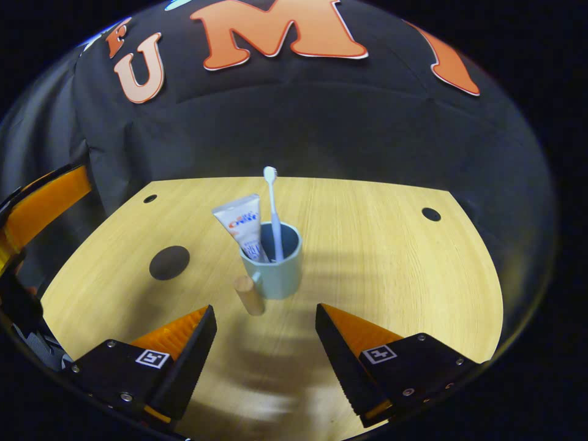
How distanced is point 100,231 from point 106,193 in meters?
0.374

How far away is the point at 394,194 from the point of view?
0.467 m

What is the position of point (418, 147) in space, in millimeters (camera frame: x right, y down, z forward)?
(331, -211, 400)

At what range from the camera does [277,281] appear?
0.758ft

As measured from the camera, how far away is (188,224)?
0.413m

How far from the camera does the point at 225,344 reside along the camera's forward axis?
20.5 cm

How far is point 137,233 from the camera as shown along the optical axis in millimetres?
397

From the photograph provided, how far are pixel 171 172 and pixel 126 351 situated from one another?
2.510 ft

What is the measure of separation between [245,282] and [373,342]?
0.481 feet

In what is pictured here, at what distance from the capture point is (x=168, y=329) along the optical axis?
8.5cm

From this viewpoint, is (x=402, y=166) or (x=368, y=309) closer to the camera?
(x=368, y=309)

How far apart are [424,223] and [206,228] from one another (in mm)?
496

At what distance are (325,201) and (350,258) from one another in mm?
182

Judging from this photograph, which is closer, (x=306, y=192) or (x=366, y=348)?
(x=366, y=348)

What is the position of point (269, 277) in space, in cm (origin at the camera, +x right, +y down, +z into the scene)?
(-2.8, 7.7, 22.3)

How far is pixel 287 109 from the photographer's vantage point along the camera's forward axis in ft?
1.393

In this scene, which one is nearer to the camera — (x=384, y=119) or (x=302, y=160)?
(x=384, y=119)

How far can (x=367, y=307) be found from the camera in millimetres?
249

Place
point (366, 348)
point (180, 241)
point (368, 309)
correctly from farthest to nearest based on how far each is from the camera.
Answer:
1. point (180, 241)
2. point (368, 309)
3. point (366, 348)

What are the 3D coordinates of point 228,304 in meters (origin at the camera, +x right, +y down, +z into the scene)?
(-0.094, 0.143, 0.259)

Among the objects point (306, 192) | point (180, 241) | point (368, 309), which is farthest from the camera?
point (306, 192)

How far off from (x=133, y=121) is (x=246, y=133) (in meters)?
0.505

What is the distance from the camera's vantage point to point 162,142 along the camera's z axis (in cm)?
54.2
